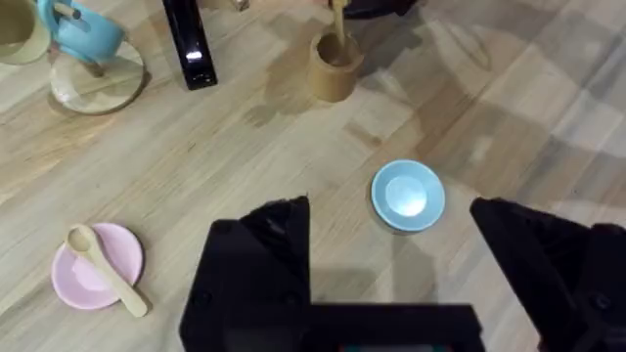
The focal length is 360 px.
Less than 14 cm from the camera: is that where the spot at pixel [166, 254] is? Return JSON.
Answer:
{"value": false}
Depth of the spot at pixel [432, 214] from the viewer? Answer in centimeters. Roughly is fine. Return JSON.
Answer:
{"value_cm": 38}
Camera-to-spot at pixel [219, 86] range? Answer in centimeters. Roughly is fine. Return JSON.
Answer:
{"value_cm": 42}
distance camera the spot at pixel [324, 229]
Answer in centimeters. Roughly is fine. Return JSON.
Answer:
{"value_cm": 37}
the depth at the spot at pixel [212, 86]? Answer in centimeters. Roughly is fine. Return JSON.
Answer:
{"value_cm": 42}
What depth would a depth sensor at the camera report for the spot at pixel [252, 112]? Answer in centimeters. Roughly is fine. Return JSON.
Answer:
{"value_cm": 41}
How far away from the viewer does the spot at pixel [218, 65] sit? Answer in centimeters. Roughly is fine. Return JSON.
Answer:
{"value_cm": 43}
